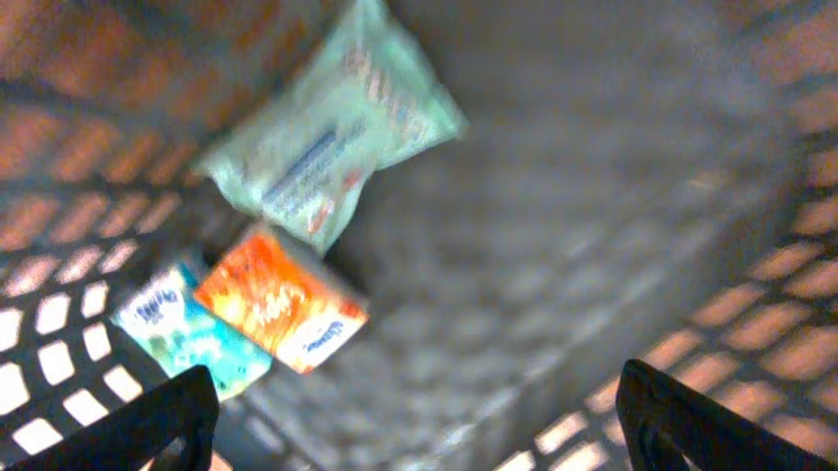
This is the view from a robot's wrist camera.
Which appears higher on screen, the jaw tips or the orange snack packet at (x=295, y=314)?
The orange snack packet at (x=295, y=314).
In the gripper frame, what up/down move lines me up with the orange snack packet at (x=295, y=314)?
5.9 centimetres down.
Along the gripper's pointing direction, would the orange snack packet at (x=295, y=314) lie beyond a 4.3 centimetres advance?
Yep.
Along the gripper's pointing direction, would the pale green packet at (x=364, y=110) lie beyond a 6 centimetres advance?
Yep.
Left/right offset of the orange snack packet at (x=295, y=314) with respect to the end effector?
6.3 centimetres to the left.
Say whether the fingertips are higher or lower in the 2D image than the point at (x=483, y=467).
Higher.
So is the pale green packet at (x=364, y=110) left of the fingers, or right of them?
Left.
